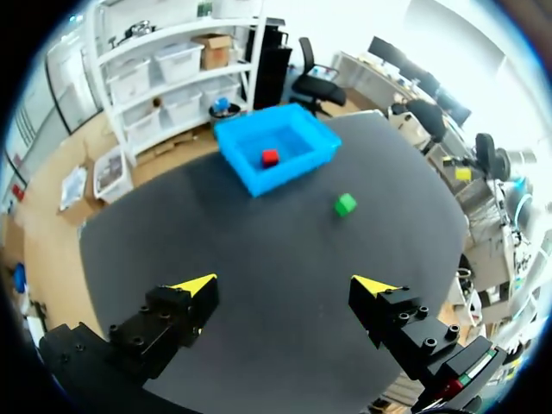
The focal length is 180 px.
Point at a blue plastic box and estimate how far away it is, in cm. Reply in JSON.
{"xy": [305, 142], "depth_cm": 45.0}
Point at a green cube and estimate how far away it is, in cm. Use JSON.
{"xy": [346, 204], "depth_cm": 34.9}
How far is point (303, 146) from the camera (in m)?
0.441
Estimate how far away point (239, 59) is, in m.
1.057
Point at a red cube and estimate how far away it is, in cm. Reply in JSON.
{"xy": [271, 159], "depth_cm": 36.2}
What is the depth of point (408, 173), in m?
0.509
